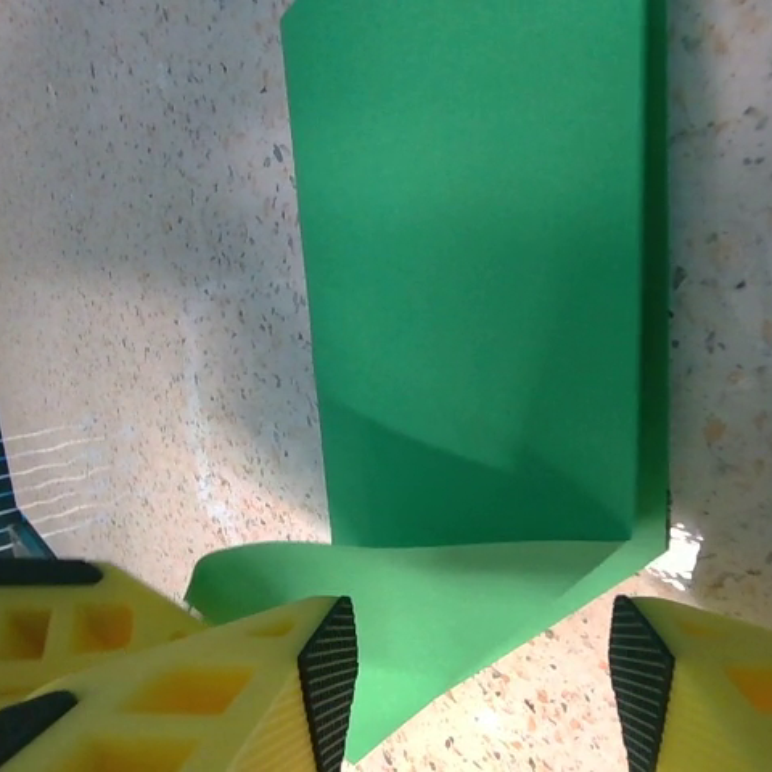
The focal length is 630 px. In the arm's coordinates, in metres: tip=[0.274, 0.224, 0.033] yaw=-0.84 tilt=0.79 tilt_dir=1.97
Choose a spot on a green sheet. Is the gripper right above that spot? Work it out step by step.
Green sheet: pixel (480, 140)
Going straight down, the gripper lands at: (577, 567)
Offset right in the picture ≈ -0.022 m
Offset up in the picture ≈ 0.073 m
Picture right, in the arm's axes = (cos(yaw), sin(yaw)) = (cos(-0.84), sin(-0.84)) = (0.667, -0.745)
Picture up, in the arm's axes = (-sin(yaw), cos(yaw)) = (0.745, 0.667)
Move = offset right · picture right + offset up · picture up = -0.022 · (0.667, -0.745) + 0.073 · (0.745, 0.667) = (0.040, 0.065) m
Target = tip + move = (0.274, 0.224) + (0.040, 0.065) = (0.314, 0.289) m
Distance to move = √(0.040² + 0.065²) = 0.076 m
Lined up (within 0.02 m)? 0.076 ≥ 0.02, so no
